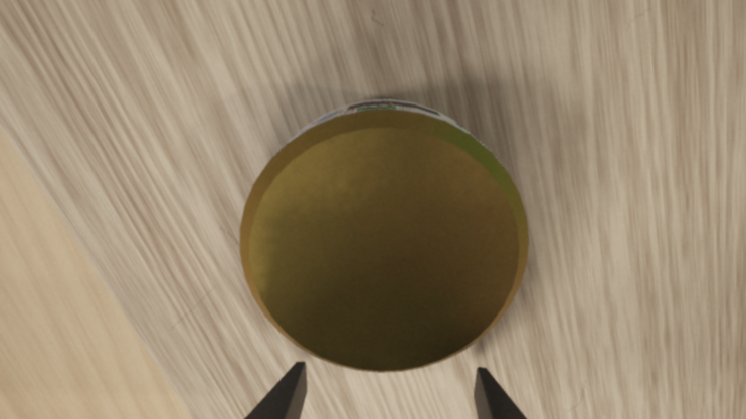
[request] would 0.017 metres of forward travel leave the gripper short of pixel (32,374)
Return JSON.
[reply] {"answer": false}
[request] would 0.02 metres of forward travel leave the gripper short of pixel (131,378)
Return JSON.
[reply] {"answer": false}
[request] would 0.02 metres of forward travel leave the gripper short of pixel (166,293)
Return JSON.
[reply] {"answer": false}
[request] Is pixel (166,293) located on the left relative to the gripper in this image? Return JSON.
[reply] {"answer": true}
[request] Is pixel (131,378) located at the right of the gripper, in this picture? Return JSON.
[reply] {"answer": false}
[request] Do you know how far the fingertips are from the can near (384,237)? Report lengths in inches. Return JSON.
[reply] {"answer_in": 2.9}
